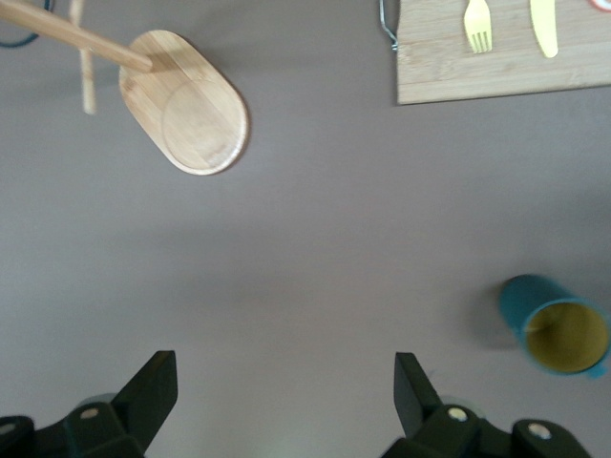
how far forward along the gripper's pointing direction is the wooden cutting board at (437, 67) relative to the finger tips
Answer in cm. 28.0 centimeters.
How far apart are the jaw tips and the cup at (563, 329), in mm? 408 millimeters.
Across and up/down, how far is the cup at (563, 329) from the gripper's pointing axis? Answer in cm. 30.7 centimeters right and 7.3 centimeters down.
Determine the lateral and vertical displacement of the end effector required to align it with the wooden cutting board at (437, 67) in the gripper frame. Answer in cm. 15.8 centimeters right and 22.9 centimeters up.
